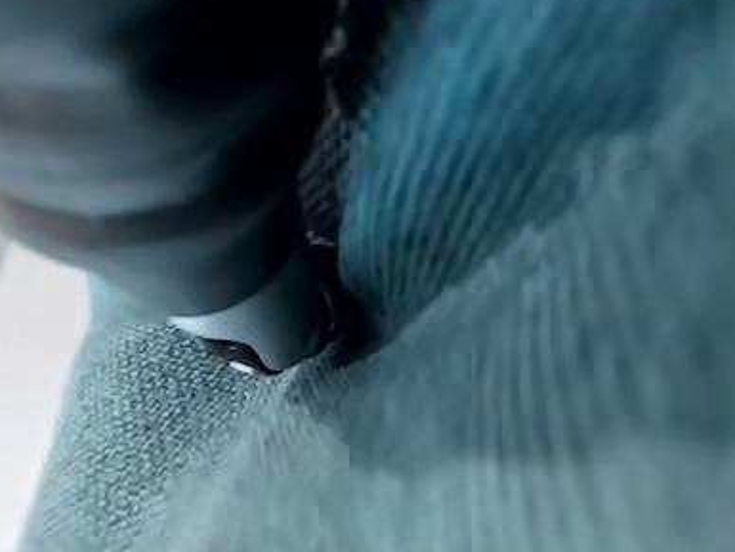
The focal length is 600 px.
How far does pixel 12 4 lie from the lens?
42 mm

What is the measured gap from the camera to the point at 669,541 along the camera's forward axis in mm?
46

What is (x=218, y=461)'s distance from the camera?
0.109 meters

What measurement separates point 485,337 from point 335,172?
0.133ft

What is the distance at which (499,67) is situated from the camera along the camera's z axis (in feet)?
0.252

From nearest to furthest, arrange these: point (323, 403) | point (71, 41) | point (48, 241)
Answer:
1. point (71, 41)
2. point (48, 241)
3. point (323, 403)

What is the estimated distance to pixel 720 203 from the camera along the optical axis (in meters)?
0.050

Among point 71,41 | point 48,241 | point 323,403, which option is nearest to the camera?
point 71,41

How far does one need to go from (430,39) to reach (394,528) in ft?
0.199

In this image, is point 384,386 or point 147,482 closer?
point 384,386

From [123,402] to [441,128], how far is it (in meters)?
0.084

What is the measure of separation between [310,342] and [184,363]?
2.9 centimetres

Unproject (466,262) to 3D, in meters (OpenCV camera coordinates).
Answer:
(0.012, -0.002, 0.073)

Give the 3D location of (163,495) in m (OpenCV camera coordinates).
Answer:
(-0.041, 0.044, 0.118)

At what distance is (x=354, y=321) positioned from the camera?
94 mm

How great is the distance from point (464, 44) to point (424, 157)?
15mm

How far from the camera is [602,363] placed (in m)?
0.054

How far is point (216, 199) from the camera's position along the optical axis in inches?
2.34

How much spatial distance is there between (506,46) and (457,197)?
0.75 inches

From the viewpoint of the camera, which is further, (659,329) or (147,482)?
(147,482)

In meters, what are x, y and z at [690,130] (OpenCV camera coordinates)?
(0.027, -0.012, 0.054)

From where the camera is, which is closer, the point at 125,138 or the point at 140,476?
the point at 125,138

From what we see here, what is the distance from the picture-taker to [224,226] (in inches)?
2.48
